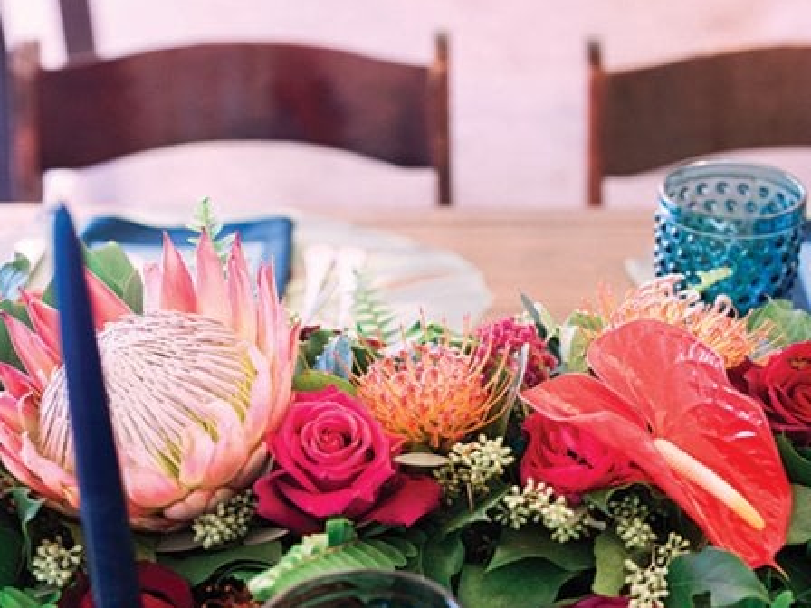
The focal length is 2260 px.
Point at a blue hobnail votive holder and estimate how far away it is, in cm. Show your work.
Position in the image: (732, 228)
Opposite edges: (659, 196), (797, 259)
Size in the image = sqrt((797 - 659)^2 + (259 - 196)^2) = 152 px
True size: about 8.6 cm
Depth = focal length * true size / size in the image = 2260 * 8.6 / 152 = 127.9 cm
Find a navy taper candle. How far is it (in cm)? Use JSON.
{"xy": [107, 522], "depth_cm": 94.2}
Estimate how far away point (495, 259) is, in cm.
153.8
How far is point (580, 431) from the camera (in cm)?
105.4
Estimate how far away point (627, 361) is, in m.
1.062
